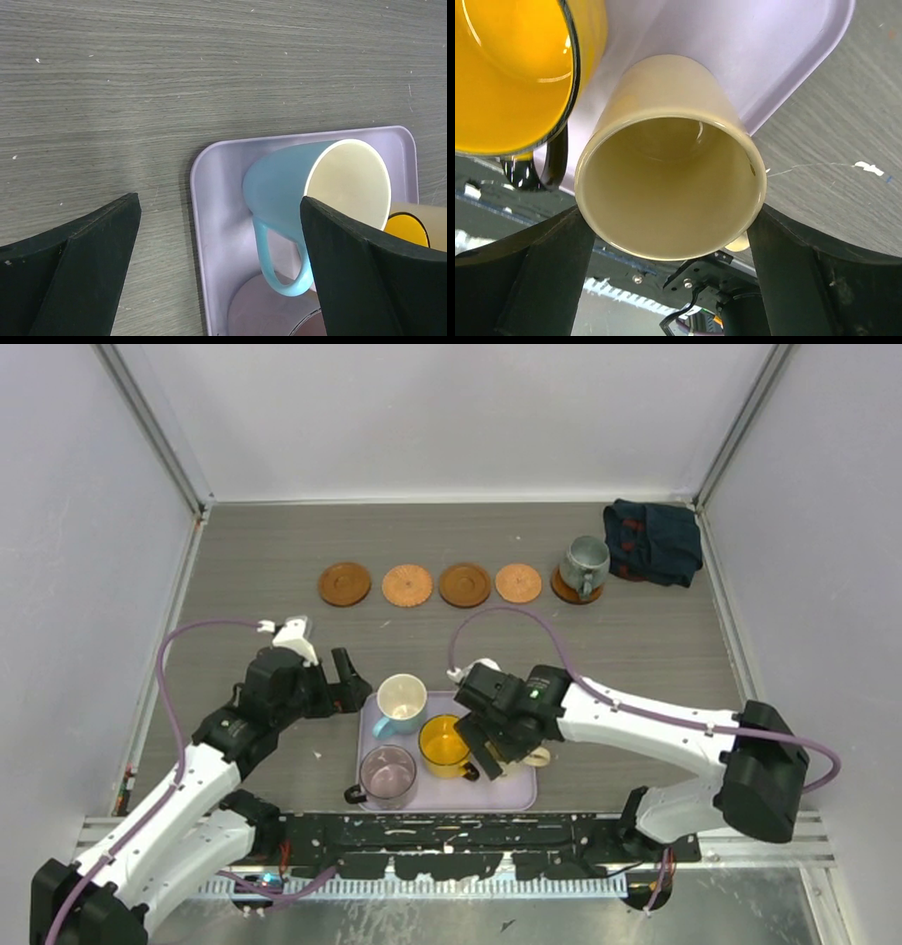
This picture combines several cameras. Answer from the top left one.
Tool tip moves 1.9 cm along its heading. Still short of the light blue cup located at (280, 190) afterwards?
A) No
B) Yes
B
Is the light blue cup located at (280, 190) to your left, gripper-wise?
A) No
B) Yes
A
